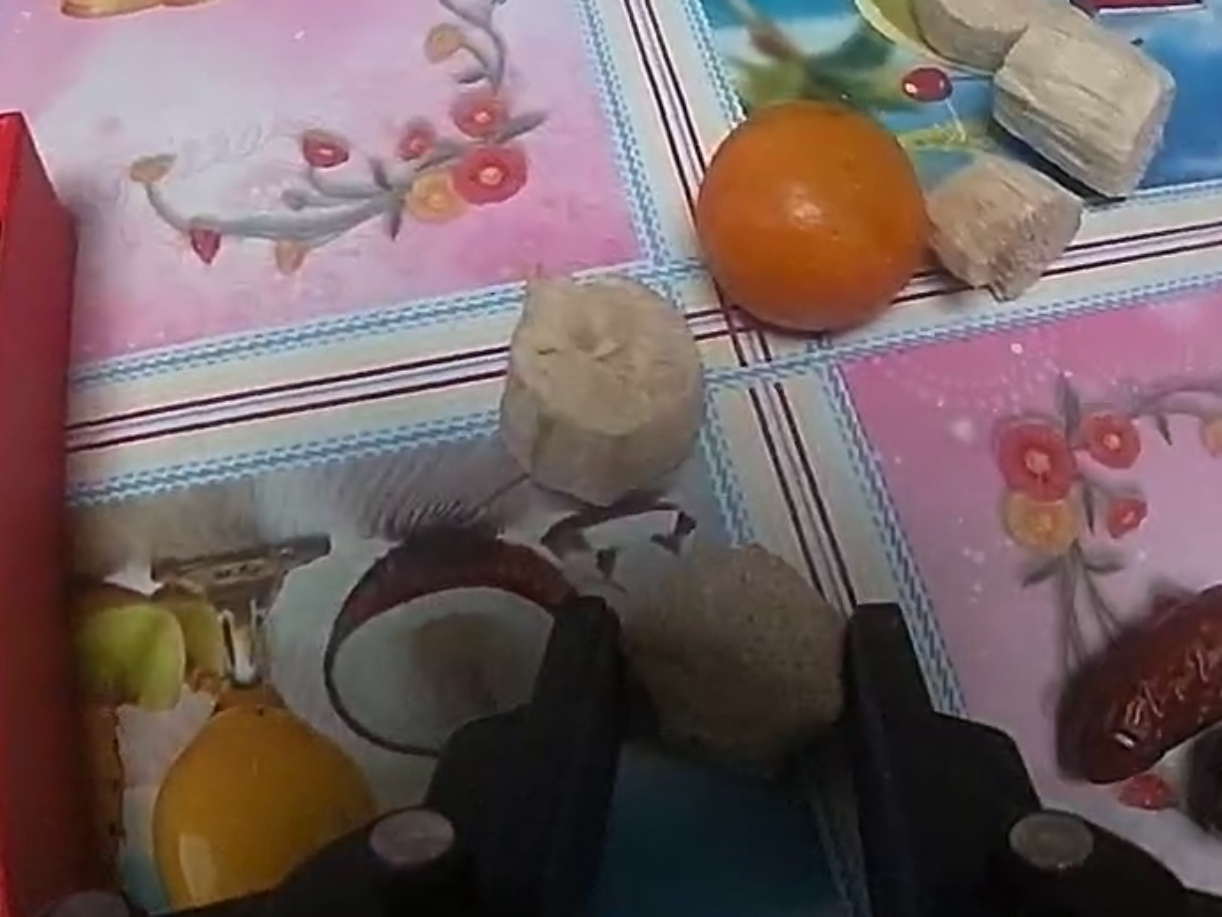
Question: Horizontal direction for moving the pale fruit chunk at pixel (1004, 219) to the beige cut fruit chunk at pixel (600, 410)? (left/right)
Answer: left

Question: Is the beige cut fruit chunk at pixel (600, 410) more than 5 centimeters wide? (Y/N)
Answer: N

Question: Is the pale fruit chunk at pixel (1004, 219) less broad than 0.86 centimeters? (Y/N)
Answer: N

